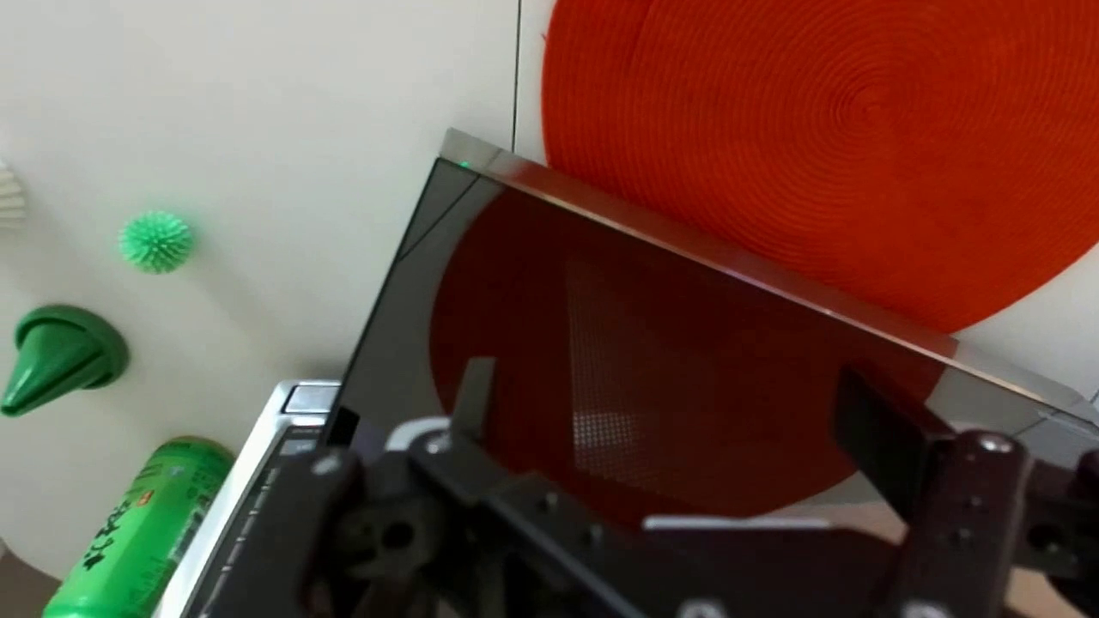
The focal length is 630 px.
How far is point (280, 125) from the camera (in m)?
0.366
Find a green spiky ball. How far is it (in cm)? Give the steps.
Position in the image: (156, 243)
Opposite edges: (139, 268), (175, 215)
Size in pixels = sqrt((175 - 139)^2 + (268 - 215)^2) = 64 px
Actual size: about 3.9 cm
Depth = focal length * actual size / size in pixels = 630 * 3.9 / 64 = 38.4 cm
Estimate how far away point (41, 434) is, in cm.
50.8
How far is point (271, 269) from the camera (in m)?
0.419
